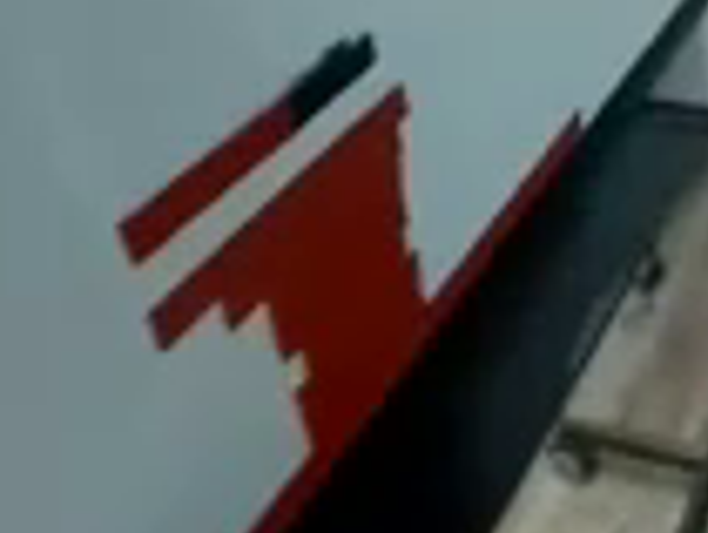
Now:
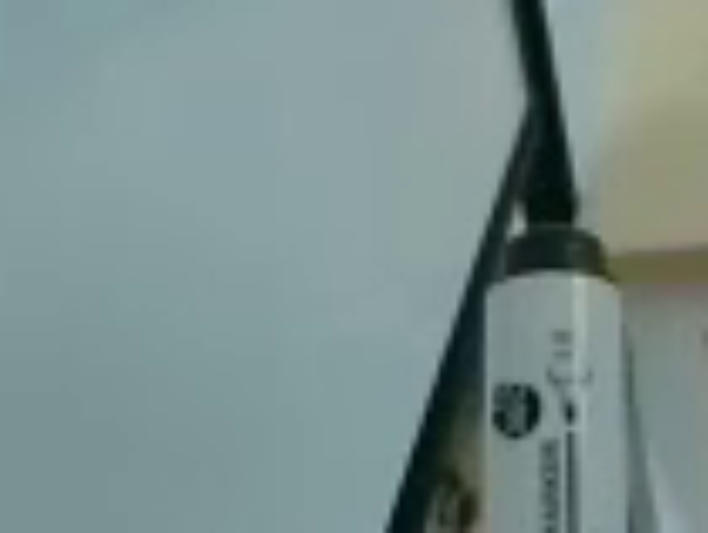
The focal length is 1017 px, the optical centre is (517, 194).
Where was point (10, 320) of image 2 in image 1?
out of view
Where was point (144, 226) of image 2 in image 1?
out of view
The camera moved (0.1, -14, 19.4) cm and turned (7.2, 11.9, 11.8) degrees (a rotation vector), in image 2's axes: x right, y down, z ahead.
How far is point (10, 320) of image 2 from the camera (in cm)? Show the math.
In image 1: out of view, so can't triangulate
Depth: about 16.5 cm
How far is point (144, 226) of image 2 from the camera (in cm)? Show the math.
In image 1: out of view, so can't triangulate
Depth: about 21.1 cm
